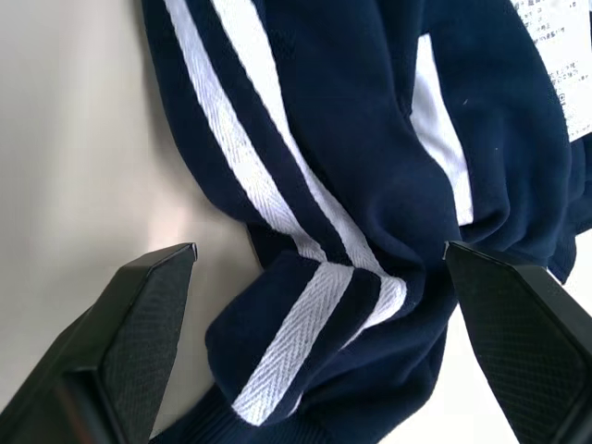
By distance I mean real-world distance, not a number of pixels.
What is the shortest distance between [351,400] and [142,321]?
84mm

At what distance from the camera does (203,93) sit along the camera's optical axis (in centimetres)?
11.1

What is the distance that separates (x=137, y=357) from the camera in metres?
0.066

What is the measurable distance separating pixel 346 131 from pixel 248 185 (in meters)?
0.036

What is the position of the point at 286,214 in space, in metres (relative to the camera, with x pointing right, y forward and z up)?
(-0.002, 0.123, 0.002)

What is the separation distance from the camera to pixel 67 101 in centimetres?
11.4

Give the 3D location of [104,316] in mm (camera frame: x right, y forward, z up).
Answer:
(-32, 62, -16)

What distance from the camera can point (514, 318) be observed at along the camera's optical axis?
7.2 cm

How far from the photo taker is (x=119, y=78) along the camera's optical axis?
12.1 centimetres

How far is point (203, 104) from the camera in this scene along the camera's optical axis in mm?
111

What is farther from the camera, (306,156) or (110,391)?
(306,156)

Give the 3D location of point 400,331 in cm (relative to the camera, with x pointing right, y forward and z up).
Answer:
(3.6, 11.8, -3.6)

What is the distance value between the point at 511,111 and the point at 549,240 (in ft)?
0.197

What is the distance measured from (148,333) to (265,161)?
64mm

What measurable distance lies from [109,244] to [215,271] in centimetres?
3.6

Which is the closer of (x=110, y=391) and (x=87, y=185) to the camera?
(x=110, y=391)

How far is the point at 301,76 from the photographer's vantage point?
11.7cm

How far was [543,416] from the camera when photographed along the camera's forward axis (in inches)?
2.53

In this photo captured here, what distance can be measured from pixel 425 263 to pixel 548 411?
0.212 ft

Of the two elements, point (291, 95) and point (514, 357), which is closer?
point (514, 357)

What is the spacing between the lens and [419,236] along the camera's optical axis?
0.123m
